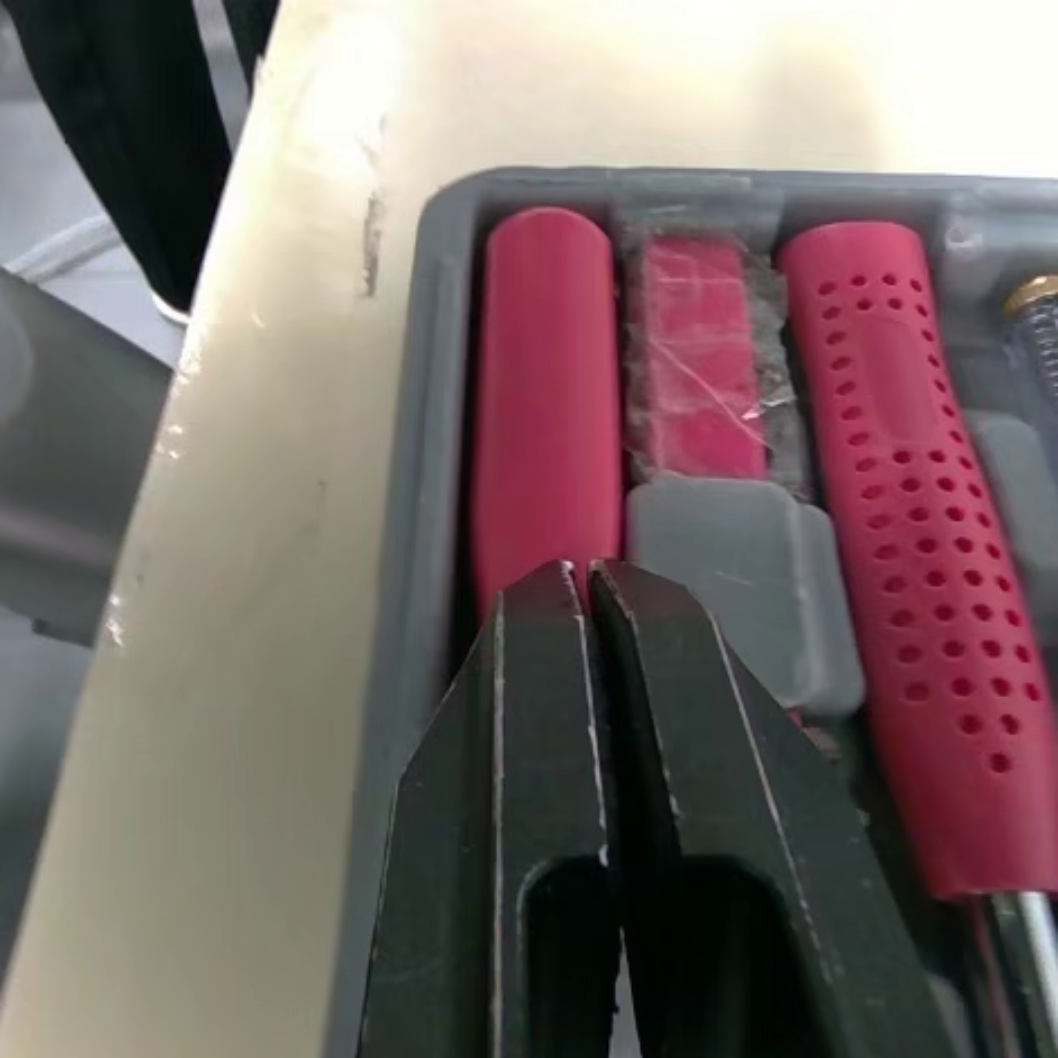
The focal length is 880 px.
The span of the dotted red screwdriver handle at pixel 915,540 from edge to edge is 2.0cm.
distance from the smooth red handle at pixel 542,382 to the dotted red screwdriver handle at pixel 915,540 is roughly 5.2cm
